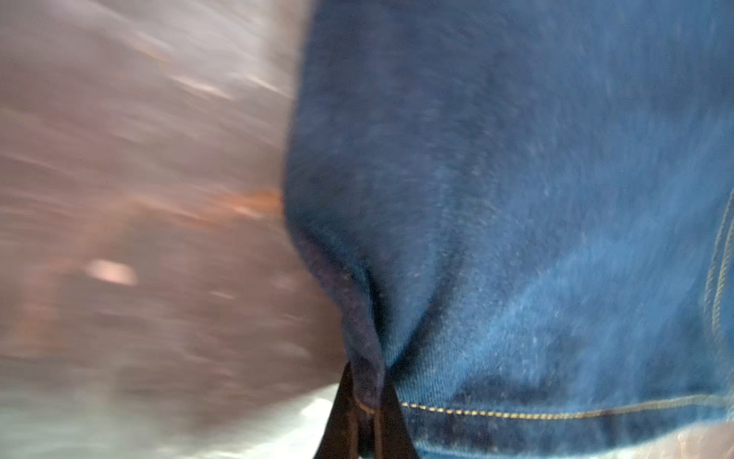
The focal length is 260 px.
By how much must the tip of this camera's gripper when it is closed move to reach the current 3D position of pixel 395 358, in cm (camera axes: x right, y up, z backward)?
(1.3, 0.4, -0.4)

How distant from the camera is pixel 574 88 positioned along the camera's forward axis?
7.8cm

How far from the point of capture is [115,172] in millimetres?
66

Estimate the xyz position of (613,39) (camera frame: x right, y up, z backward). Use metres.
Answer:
(0.077, 0.054, -0.079)

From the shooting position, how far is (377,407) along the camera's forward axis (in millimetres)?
71

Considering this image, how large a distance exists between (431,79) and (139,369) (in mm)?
117

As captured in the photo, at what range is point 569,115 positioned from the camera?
0.256 ft

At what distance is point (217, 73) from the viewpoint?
0.225 feet

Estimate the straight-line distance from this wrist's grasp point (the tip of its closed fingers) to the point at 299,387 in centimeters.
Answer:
2.4

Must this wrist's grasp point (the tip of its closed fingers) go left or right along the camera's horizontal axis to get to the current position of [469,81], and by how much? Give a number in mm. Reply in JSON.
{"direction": "right", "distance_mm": 30}

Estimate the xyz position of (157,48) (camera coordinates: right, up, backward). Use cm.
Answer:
(-5.1, 4.1, -6.4)

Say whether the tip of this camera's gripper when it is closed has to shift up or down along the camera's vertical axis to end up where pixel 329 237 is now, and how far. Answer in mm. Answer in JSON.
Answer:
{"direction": "up", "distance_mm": 48}

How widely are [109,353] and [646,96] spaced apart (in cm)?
18.3

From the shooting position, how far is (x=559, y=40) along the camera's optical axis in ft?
0.246

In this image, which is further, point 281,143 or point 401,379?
point 401,379

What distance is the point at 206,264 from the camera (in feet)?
0.254

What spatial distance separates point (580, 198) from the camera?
8.2 centimetres

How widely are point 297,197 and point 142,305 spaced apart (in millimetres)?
53

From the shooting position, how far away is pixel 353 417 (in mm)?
68

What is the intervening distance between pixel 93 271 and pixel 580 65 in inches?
5.87

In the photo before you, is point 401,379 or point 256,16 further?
point 401,379

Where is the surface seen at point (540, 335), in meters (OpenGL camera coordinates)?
(0.062, -0.035, -0.090)
